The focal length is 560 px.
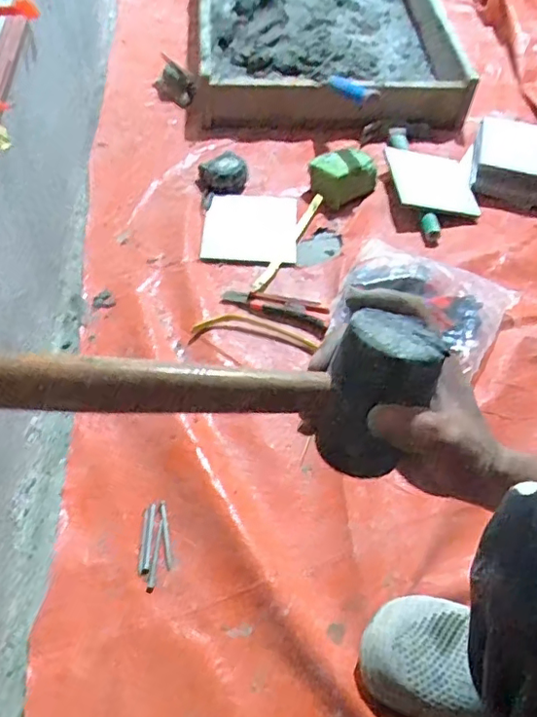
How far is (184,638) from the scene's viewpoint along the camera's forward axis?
577 mm

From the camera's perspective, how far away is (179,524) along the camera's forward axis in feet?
2.114

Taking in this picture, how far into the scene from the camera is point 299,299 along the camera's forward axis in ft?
2.806

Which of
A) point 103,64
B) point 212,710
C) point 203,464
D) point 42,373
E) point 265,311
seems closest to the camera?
point 42,373

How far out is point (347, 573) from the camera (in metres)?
0.621

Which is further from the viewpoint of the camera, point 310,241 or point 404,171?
point 404,171

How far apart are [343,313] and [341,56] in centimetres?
76.4

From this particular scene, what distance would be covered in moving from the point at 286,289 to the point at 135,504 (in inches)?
15.44

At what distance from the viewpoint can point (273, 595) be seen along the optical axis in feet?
1.974

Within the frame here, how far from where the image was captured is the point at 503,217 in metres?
1.010

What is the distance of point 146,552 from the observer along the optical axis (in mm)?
625

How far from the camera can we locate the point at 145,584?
1.995ft

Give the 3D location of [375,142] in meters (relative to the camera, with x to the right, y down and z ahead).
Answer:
(0.203, -0.410, 1.088)

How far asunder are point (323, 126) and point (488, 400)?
63.5 cm

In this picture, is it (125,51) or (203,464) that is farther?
(125,51)

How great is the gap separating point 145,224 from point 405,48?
828mm

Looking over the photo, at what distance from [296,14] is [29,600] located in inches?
52.00

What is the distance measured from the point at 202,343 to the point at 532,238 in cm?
62.0

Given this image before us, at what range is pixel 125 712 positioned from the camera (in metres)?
0.536

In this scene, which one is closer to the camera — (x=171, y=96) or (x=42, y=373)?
(x=42, y=373)

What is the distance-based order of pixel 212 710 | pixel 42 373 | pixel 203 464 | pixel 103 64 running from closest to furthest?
1. pixel 42 373
2. pixel 212 710
3. pixel 203 464
4. pixel 103 64

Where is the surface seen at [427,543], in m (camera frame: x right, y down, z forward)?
(0.182, 0.211, 0.642)

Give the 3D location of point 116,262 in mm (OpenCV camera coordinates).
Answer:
(-243, -153, 900)
